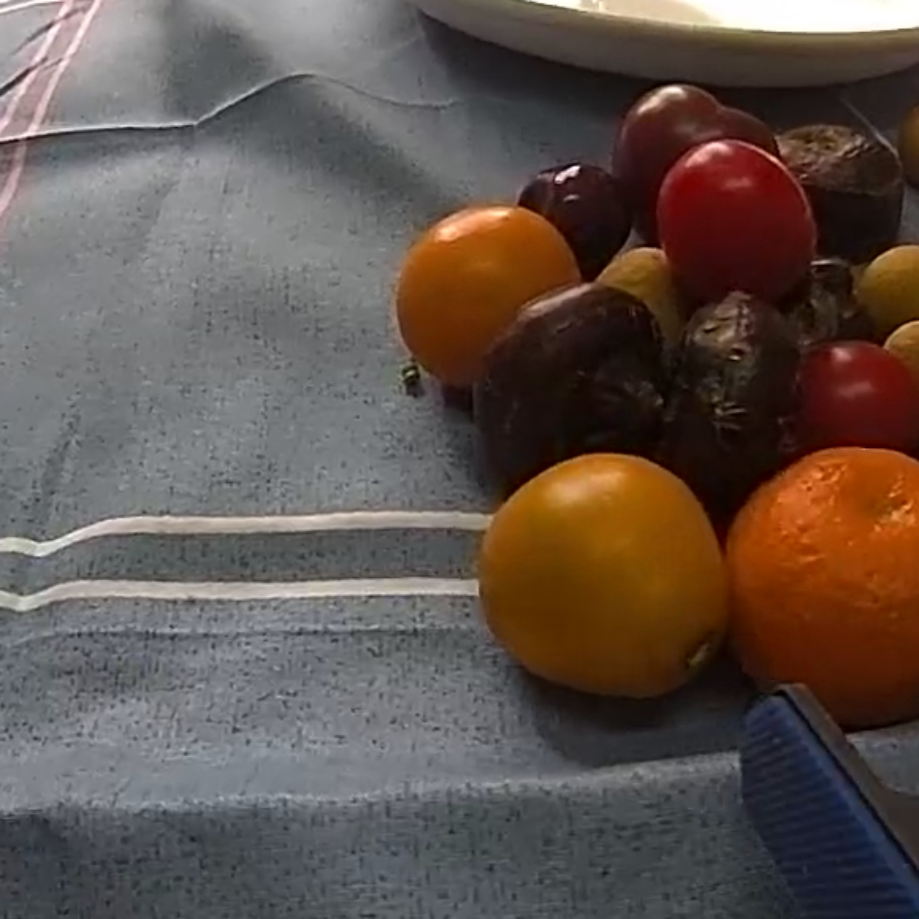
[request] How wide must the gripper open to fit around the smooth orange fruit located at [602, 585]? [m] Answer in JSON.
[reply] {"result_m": 0.037}
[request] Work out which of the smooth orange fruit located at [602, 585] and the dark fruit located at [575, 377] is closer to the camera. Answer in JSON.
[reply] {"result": "smooth orange fruit"}
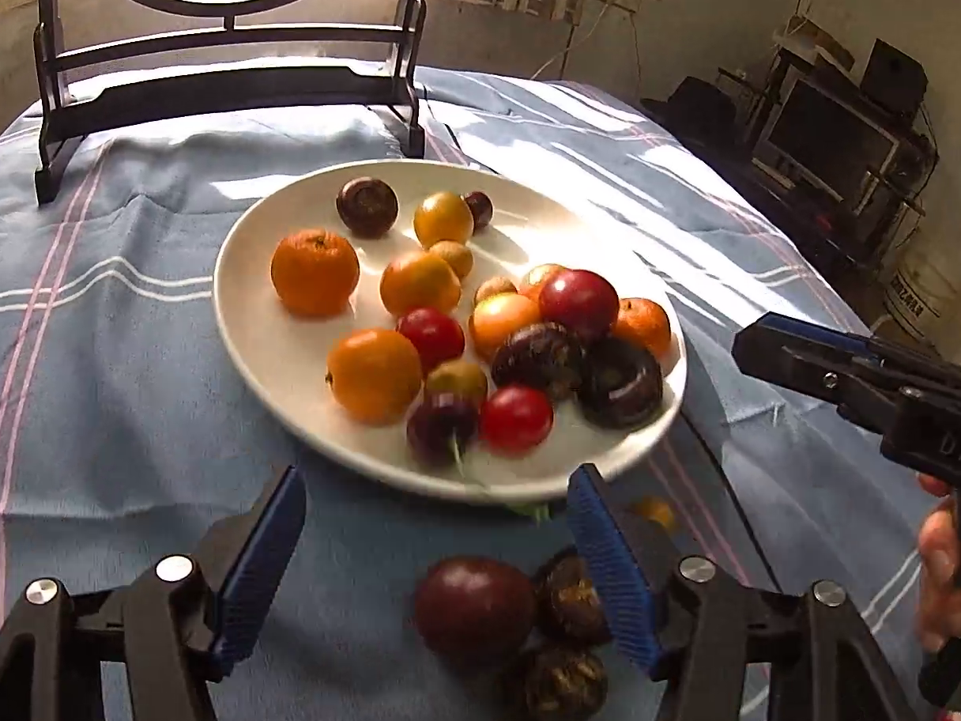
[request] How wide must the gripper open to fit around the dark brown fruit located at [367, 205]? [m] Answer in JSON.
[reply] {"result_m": 0.040}
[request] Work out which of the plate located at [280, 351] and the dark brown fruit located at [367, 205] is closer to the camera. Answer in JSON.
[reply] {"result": "plate"}
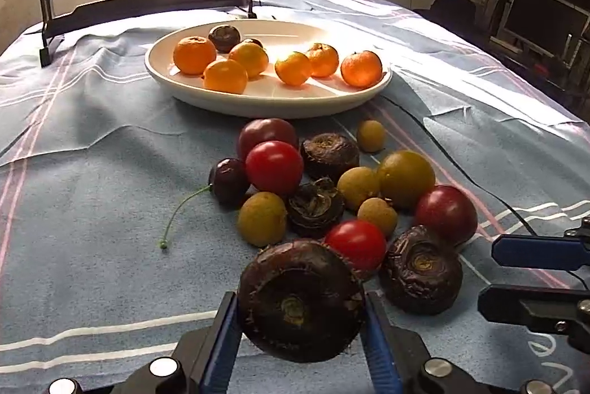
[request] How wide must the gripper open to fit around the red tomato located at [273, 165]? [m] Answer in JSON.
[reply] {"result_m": 0.032}
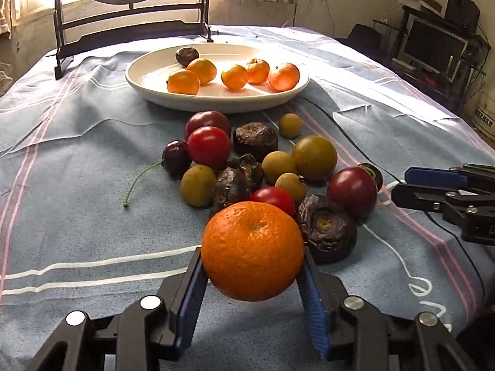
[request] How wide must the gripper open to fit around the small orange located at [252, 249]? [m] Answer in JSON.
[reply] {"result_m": 0.043}
